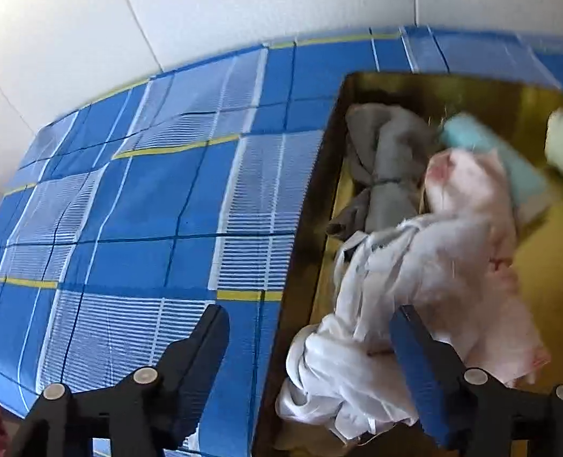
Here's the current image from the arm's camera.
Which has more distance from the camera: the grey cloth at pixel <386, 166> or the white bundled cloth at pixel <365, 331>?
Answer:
The grey cloth
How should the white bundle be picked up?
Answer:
Pinch a raised fold, then lift gently.
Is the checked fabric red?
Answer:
No, the checked fabric is mainly blue, with white and yellow lines.
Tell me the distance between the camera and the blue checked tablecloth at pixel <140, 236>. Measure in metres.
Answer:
Approx. 0.280 metres
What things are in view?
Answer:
Bundled cloths, a tray, checked fabric, gripper fingers.
